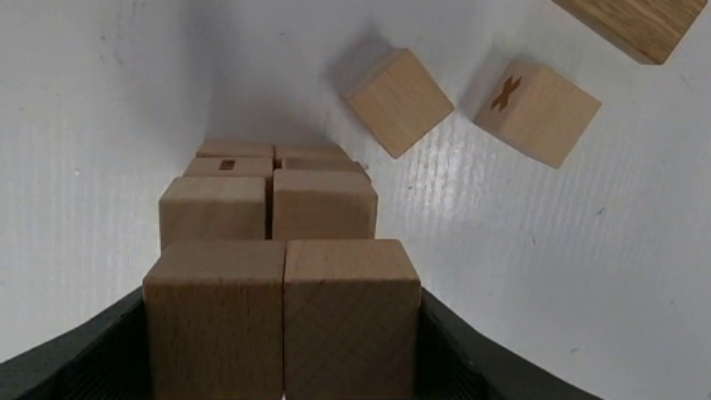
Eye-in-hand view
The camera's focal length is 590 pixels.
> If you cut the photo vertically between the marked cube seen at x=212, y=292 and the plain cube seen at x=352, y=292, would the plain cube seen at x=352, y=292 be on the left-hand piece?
no
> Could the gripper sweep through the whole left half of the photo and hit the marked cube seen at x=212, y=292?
yes
